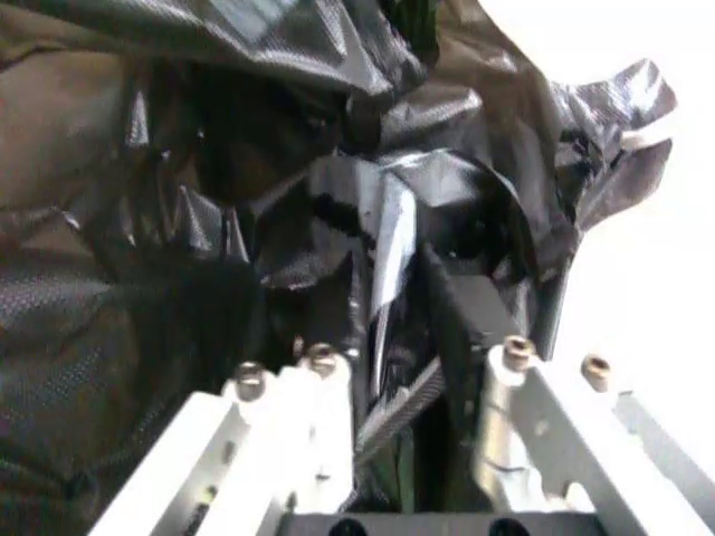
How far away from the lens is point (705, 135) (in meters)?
0.201

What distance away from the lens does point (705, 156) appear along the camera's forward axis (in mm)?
203

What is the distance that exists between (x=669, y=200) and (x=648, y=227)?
15 millimetres

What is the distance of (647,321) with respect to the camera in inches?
9.03

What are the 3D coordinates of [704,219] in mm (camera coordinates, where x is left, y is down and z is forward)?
(-205, -22, 210)

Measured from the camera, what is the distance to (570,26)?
20.3 cm

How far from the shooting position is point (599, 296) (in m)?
0.232

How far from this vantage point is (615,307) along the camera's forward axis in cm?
23.2

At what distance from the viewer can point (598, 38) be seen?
0.202 metres

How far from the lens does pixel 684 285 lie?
0.722 ft

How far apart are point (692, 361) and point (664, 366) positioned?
15 mm

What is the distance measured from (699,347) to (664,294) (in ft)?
0.116

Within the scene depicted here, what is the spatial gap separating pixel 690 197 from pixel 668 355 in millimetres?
77

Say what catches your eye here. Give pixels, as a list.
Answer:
- garbage bag (222, 223)

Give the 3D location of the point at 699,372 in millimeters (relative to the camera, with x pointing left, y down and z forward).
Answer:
(-221, 50, 229)
